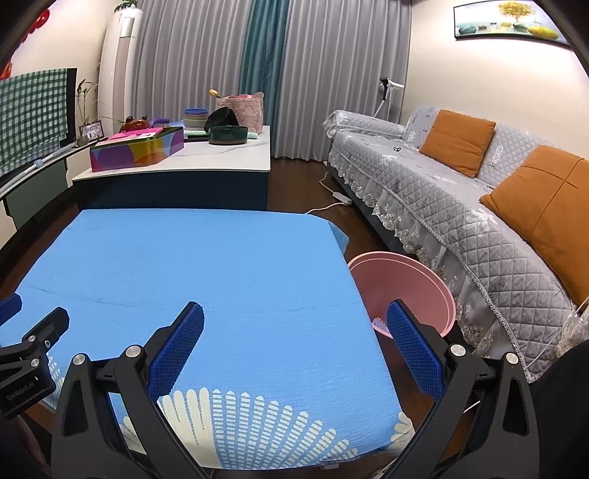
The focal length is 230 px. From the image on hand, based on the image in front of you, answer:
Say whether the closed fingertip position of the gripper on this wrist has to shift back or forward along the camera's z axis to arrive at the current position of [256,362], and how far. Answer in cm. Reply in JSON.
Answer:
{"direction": "forward", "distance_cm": 9.6}

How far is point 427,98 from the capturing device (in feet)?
4.969

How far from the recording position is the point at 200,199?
490 millimetres

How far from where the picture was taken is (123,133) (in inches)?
19.61

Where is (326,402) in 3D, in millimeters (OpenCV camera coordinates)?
(34, 167, 192)

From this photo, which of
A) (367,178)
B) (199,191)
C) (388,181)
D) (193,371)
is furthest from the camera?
(367,178)

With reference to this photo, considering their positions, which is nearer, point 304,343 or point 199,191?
point 304,343

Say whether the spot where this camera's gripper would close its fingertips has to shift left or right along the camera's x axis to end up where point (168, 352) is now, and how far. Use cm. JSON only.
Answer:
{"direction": "left", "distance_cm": 4.9}

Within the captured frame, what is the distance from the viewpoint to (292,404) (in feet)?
0.615

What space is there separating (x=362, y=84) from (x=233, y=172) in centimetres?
222.4

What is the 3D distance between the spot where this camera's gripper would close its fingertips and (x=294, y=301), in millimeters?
187

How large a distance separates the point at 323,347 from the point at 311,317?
49mm

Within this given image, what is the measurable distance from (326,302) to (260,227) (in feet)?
0.731

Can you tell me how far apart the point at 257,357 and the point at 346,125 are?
5.968 ft

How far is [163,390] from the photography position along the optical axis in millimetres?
60

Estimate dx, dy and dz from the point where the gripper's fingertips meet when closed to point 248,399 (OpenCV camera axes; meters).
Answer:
(-0.048, 0.124, 0.057)

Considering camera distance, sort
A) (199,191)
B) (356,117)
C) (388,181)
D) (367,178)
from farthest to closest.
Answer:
1. (356,117)
2. (367,178)
3. (388,181)
4. (199,191)

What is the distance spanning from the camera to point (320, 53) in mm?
1667

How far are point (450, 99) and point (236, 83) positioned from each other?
6.355 ft

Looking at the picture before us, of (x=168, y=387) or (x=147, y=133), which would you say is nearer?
(x=168, y=387)

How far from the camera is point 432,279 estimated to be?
0.448 meters

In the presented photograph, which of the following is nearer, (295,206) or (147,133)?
(147,133)

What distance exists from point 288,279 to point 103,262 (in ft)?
1.136

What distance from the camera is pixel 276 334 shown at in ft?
0.860

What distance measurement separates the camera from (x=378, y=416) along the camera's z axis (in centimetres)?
17.4

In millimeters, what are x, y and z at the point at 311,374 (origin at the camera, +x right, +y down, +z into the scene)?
(19, 146, 220)

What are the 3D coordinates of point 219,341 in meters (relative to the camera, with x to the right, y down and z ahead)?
(-0.090, 0.118, 0.241)
